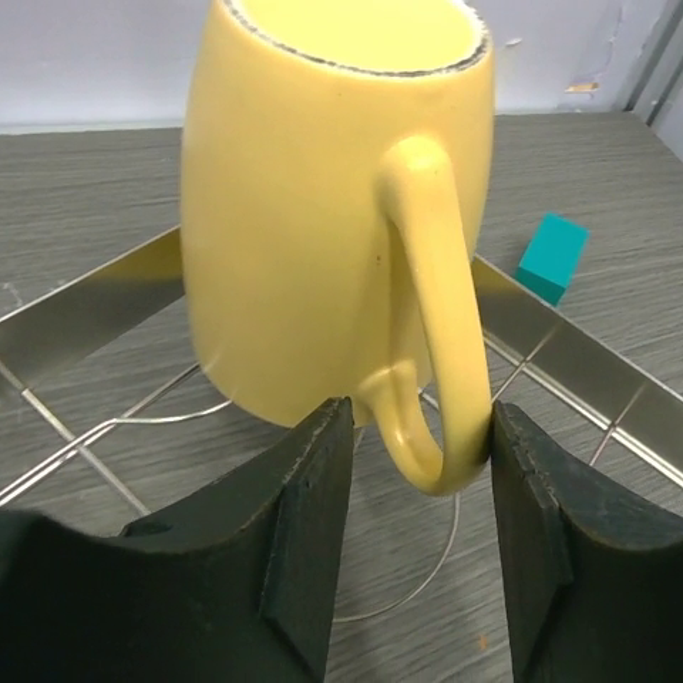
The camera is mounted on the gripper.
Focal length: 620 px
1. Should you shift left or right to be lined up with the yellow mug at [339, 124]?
left
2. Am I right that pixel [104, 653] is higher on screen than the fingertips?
no
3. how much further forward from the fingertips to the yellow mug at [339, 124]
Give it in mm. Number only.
23
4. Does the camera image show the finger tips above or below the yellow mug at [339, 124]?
below
